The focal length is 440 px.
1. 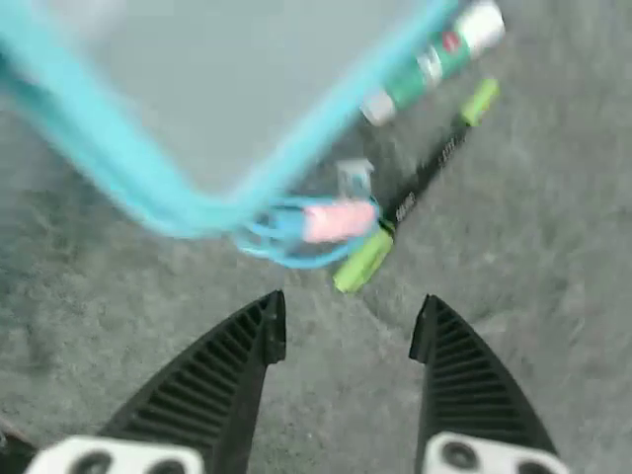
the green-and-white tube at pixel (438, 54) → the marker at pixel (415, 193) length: 2.9 in
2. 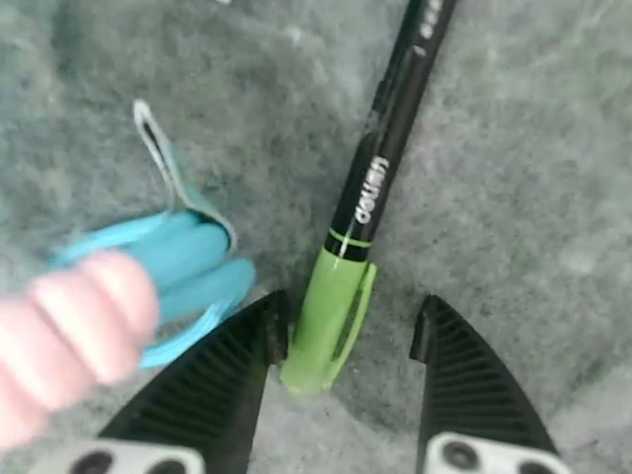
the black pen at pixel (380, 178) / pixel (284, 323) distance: 1.8 in
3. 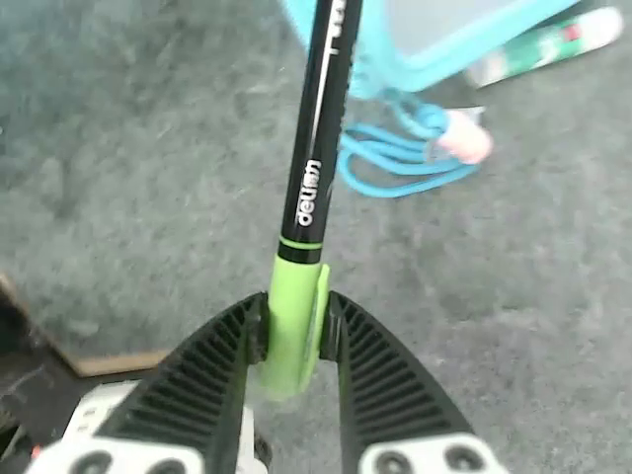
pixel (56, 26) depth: 8.3 in
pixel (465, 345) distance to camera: 10.4 in
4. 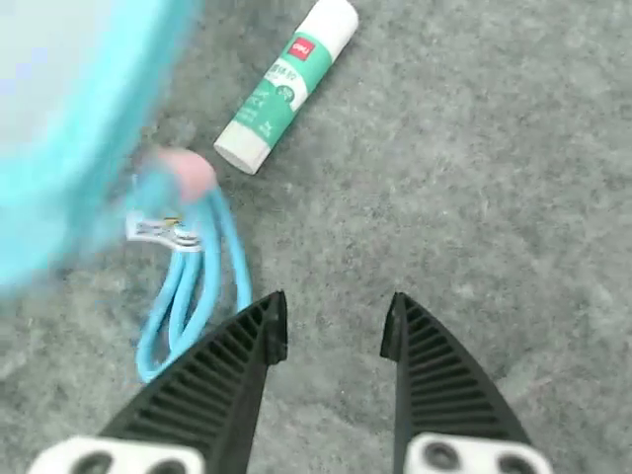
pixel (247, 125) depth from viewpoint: 6.8 in
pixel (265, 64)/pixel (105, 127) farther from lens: pixel (265, 64)
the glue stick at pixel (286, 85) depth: 7.1 in
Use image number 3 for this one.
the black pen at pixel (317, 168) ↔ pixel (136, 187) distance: 5.7 in
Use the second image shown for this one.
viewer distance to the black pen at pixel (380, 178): 4.1 in
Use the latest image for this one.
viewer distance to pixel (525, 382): 7.2 in
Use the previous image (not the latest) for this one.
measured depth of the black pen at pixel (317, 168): 4.4 in
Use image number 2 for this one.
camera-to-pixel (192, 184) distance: 4.4 in
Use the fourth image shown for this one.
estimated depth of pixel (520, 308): 7.4 in
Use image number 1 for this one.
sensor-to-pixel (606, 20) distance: 10.0 in
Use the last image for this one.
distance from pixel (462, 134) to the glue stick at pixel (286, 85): 3.2 in
